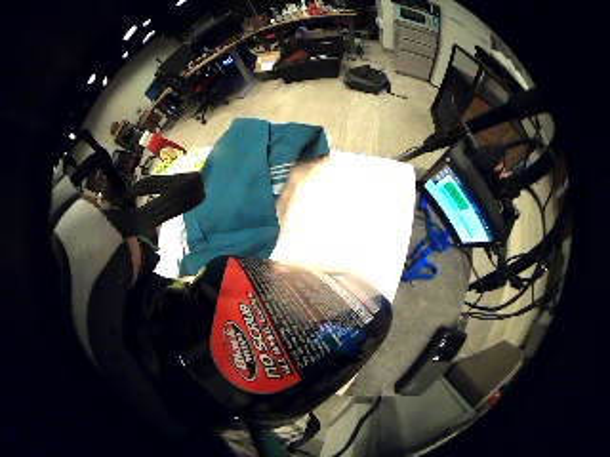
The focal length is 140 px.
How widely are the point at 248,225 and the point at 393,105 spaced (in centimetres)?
134.5

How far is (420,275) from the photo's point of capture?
16.9 centimetres

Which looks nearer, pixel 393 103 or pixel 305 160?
pixel 305 160

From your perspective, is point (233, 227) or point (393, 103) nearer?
point (233, 227)

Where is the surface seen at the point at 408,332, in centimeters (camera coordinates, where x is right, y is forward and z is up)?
(15.6, 15.7, -17.7)

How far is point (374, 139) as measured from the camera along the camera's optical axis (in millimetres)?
800

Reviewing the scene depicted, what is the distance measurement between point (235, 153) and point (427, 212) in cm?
32.0

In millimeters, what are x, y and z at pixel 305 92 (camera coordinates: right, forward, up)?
(-33, 1021, 1159)

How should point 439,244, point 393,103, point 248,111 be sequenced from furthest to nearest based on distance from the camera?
point 248,111
point 393,103
point 439,244

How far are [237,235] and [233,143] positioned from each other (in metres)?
0.154

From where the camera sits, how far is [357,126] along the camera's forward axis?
0.844m

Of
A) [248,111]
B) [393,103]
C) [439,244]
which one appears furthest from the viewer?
[248,111]

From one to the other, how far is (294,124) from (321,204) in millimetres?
129

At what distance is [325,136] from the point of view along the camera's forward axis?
0.734 ft

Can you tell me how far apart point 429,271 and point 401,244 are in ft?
0.224

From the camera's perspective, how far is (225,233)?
220 mm

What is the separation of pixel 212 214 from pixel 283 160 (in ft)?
0.487

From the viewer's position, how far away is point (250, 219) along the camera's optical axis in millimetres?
208

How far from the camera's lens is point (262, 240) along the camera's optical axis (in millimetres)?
205

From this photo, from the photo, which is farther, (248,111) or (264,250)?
(248,111)

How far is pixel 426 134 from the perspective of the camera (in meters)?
0.743

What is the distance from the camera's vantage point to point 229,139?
21.0 centimetres

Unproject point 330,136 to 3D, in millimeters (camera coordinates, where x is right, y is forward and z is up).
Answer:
(141, 871, 562)
